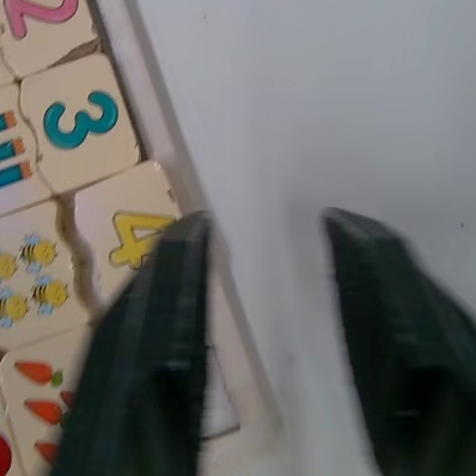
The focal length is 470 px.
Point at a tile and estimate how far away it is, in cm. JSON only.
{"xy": [71, 103], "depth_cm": 13.9}
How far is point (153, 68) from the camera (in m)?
0.142
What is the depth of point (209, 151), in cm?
14.0
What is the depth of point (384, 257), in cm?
7.7
